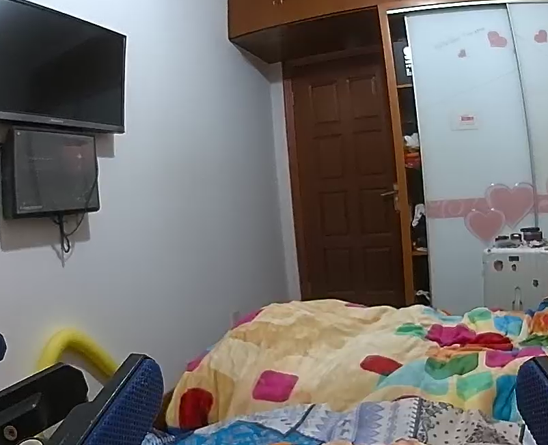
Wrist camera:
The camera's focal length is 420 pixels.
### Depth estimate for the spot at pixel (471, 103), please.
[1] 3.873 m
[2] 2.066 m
2

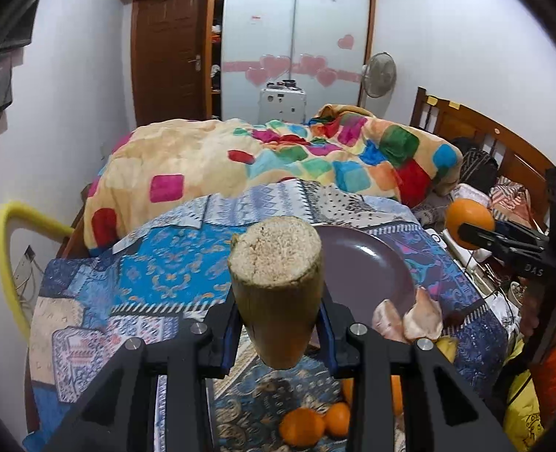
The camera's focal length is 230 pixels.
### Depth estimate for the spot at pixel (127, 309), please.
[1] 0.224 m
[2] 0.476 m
1

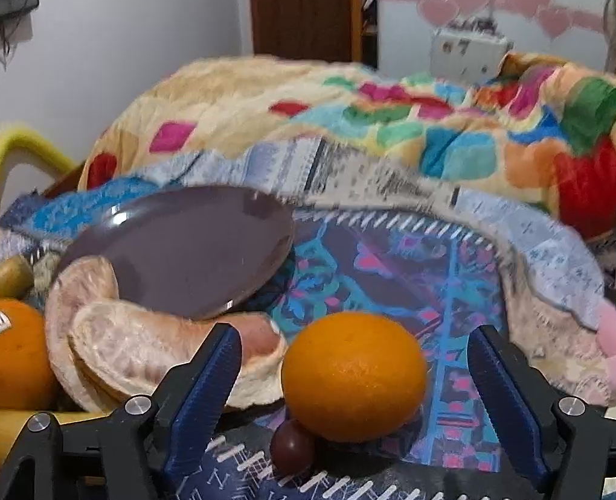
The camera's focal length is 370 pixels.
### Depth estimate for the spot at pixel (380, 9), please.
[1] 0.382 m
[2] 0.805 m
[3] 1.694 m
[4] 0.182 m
3

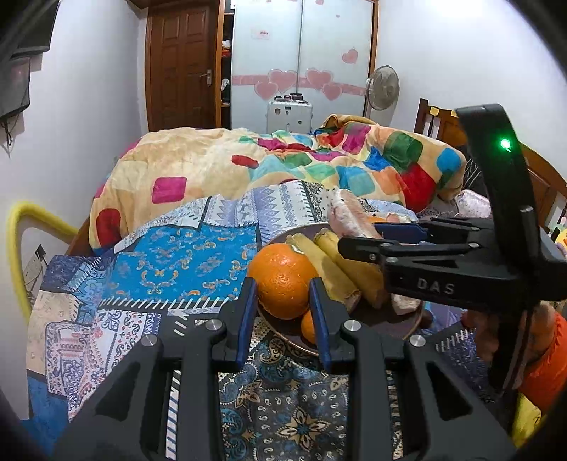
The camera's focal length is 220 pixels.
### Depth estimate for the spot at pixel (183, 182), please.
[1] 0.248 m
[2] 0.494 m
2

